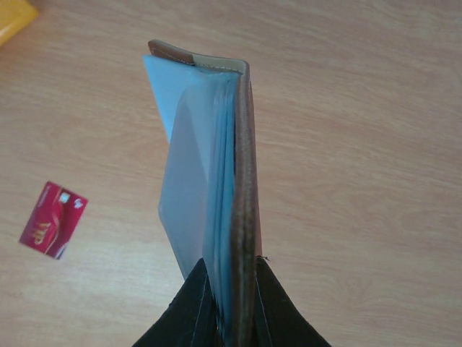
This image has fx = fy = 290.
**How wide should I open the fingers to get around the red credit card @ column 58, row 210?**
53 millimetres

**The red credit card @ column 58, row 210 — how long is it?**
84 millimetres

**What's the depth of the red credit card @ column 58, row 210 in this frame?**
342 millimetres

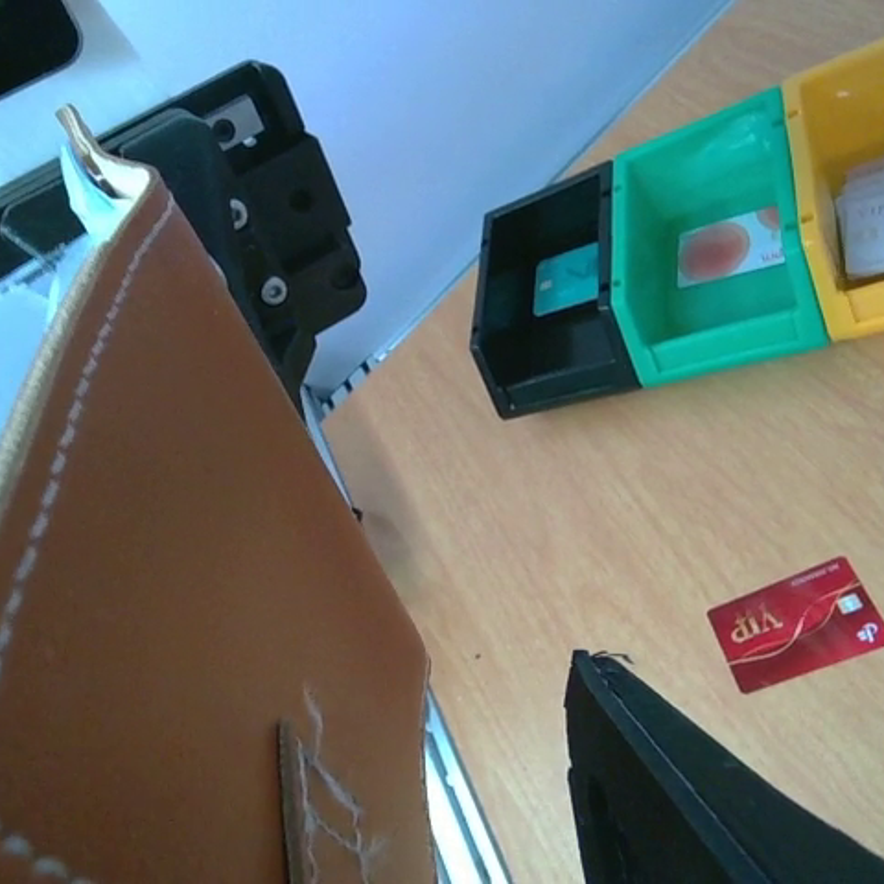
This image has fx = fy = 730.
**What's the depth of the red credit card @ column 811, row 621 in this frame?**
412 millimetres

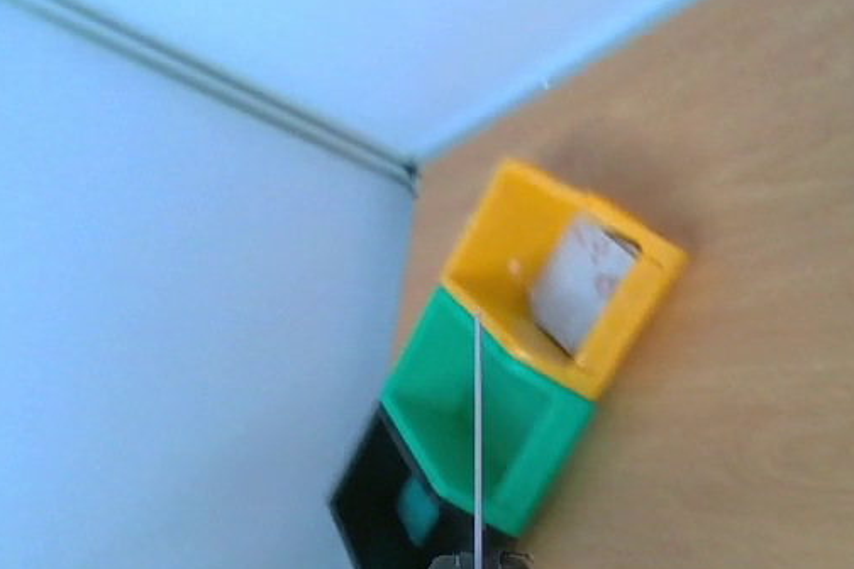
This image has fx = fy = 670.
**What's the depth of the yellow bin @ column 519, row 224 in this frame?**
564 millimetres

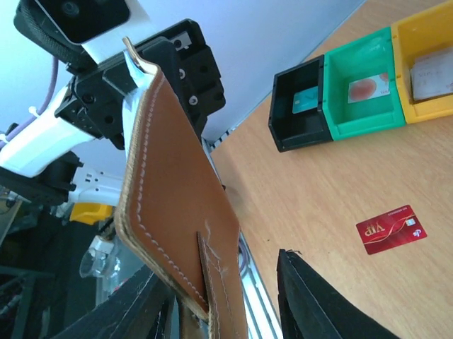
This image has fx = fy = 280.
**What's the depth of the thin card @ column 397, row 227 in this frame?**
420 millimetres

